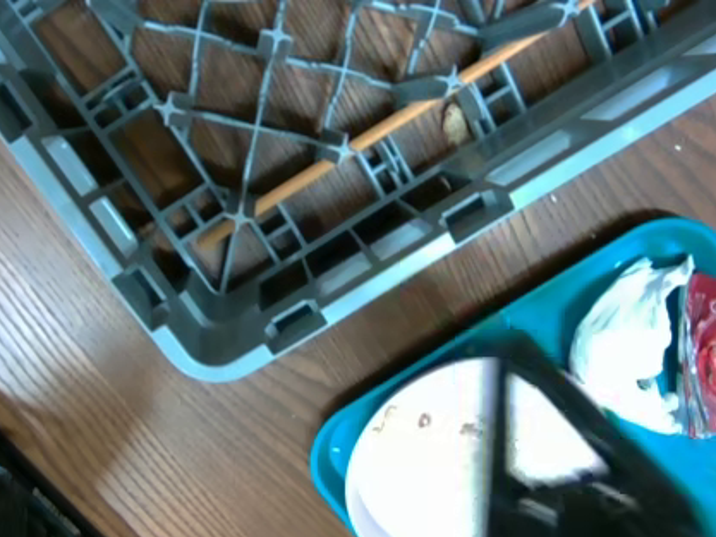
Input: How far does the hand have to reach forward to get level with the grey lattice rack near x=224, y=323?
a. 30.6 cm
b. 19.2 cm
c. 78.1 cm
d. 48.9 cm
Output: b. 19.2 cm
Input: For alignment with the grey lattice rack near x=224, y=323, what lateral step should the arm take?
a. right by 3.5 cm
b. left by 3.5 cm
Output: b. left by 3.5 cm
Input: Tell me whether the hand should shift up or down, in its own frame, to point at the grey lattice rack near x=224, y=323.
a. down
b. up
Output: a. down
